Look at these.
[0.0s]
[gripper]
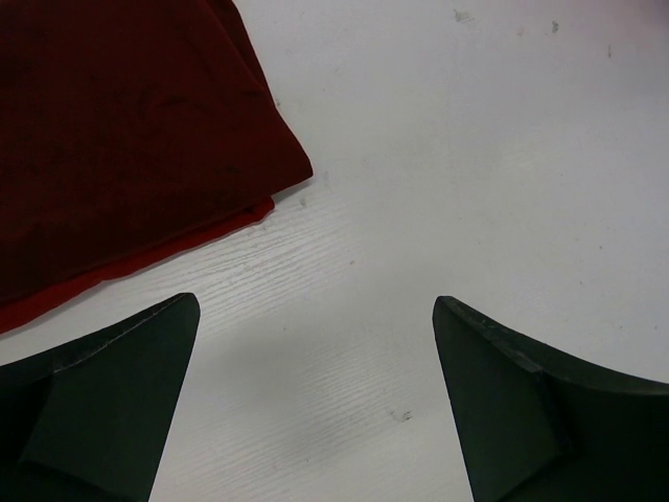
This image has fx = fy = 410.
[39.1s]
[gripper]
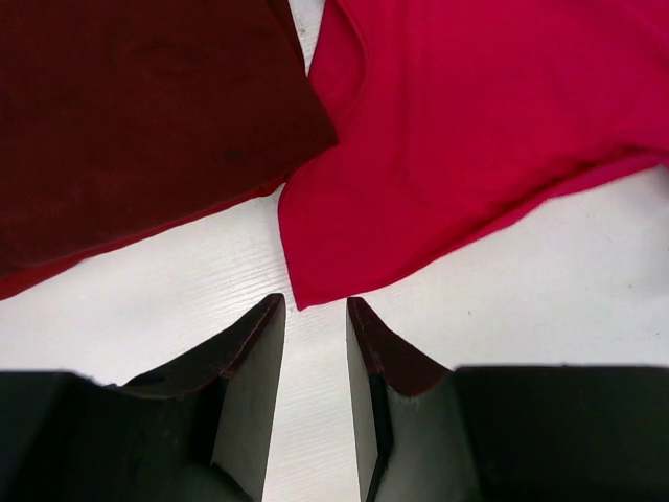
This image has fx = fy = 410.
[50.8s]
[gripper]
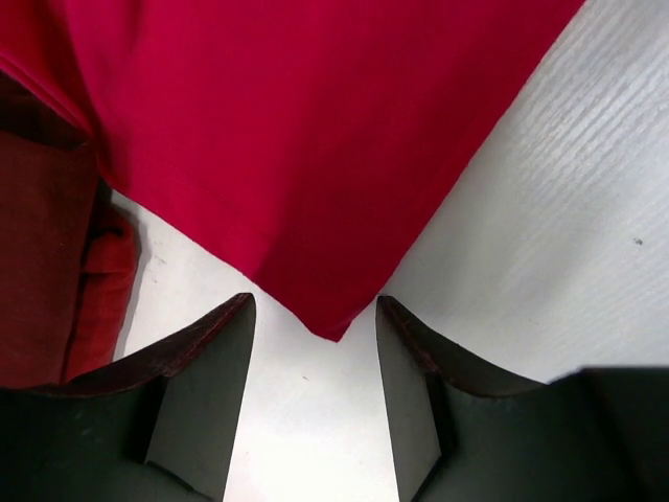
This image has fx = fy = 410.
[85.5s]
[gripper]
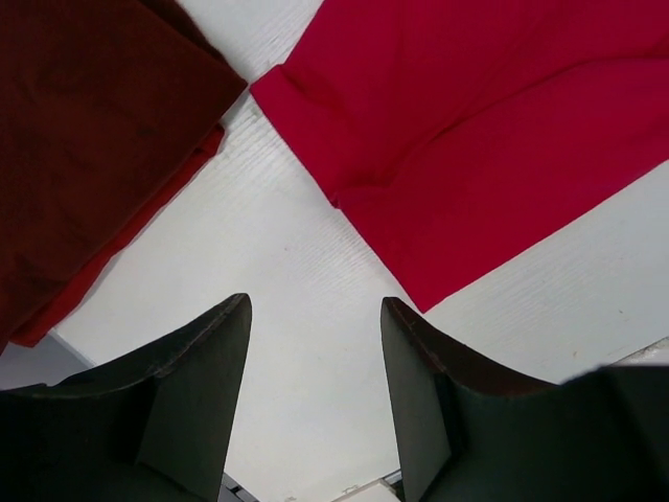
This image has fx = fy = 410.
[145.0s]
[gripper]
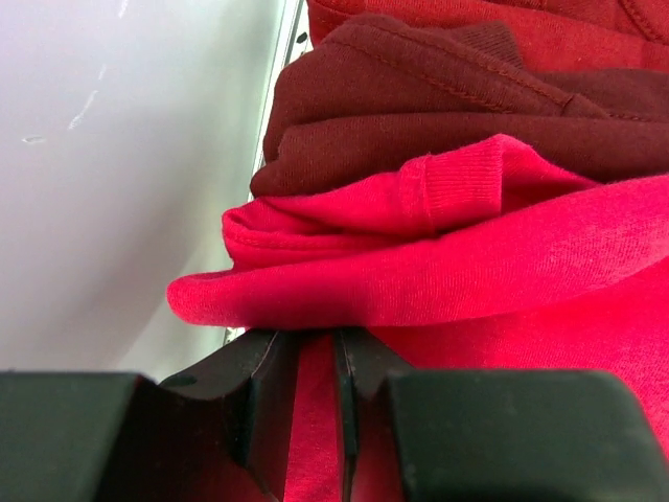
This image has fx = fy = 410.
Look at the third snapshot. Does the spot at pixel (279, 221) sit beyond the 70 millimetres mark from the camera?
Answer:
yep
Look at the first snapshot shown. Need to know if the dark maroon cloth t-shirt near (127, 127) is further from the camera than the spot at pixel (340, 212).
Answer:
nope
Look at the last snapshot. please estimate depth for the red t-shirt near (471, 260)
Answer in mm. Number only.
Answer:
88
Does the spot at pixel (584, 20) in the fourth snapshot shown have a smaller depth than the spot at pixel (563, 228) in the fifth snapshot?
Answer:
nope
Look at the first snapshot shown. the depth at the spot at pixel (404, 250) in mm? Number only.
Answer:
339
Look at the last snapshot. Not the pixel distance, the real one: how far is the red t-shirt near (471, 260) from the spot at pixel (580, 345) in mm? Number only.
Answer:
48
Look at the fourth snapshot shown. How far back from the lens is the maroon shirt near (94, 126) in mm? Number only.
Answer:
241
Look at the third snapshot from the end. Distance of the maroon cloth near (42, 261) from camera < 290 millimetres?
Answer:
yep
